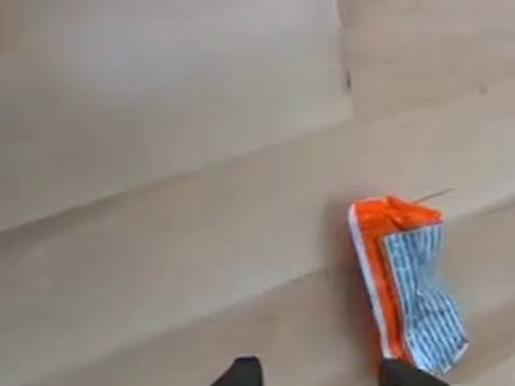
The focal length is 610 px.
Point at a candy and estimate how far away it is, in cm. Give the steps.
Location: (410, 287)
Opposite edges: (366, 295), (440, 280)
Apparent size = sqrt((440 - 366)**2 + (295 - 280)**2) = 76 px
Physical size ~ 2.6 cm
Depth = focal length * physical size / apparent size = 610 * 2.6 / 76 = 20.9 cm
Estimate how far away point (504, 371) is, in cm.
26.2
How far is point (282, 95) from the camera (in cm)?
18.4
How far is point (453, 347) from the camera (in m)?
0.219
